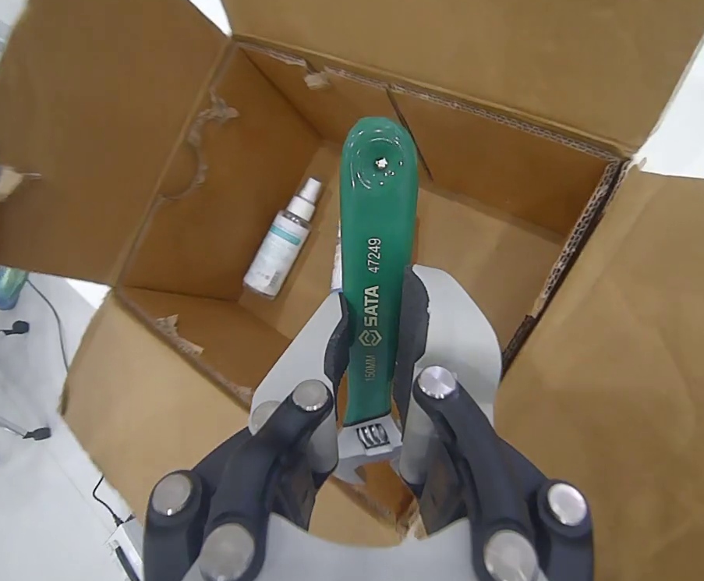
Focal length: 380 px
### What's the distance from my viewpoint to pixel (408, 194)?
Its depth is about 11.1 centimetres.

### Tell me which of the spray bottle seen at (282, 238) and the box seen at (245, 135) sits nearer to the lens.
Closer: the box

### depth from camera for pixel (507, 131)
The camera is 21.4 centimetres from pixel (507, 131).

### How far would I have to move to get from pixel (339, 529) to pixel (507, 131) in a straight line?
25.4 centimetres or so.

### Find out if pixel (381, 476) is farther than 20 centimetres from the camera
yes

